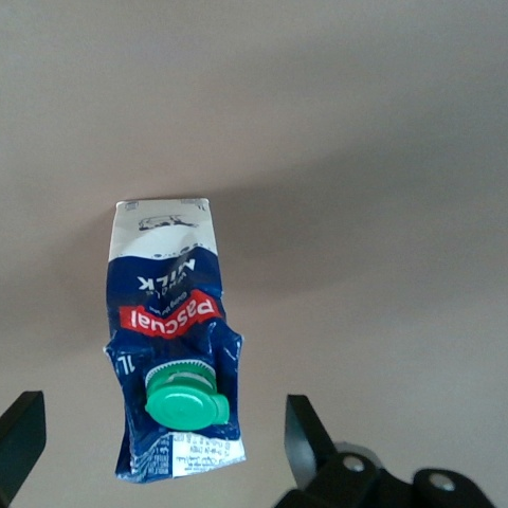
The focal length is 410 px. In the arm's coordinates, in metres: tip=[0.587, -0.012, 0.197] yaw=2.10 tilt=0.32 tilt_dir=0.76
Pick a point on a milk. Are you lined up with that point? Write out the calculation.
Milk: pixel (170, 318)
Going straight down, the gripper lands at: (168, 397)
Offset right in the image ~ 0.003 m
Offset up in the image ~ 0.012 m
Image right, in the arm's axes = (cos(yaw), sin(yaw)) = (cos(2.10), sin(2.10)) = (-0.505, 0.863)
Image up, in the arm's axes = (-sin(yaw), cos(yaw)) = (-0.863, -0.505)
Move = offset right * image right + offset up * image up = 0.003 * (-0.505, 0.863) + 0.012 * (-0.863, -0.505) = (-0.012, -0.003) m
New position = tip + move = (0.587, -0.012) + (-0.012, -0.003) = (0.575, -0.015) m
Distance to move = sqrt((-0.012)**2 + (-0.003)**2) = 0.012 m
Lined up (within 0.02 m)? 0.012 < 0.02, so yes
